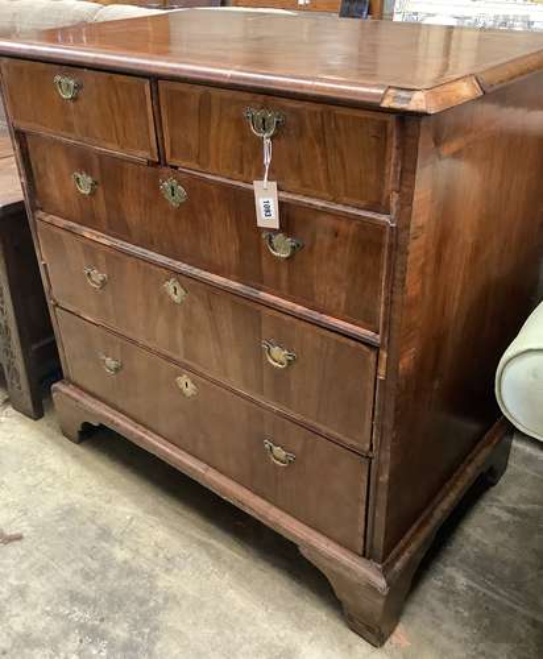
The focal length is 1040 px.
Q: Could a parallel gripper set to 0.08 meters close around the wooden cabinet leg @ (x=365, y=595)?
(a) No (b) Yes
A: (a) No
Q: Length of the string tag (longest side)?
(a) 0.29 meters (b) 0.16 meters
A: (b) 0.16 meters
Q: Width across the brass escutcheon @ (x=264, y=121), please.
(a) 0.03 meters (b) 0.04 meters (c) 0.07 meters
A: (c) 0.07 meters
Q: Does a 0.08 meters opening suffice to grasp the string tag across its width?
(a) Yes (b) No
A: (a) Yes
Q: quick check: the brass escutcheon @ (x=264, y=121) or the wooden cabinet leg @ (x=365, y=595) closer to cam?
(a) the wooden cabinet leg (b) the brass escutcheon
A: (b) the brass escutcheon
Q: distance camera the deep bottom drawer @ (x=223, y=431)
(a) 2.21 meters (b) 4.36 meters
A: (a) 2.21 meters
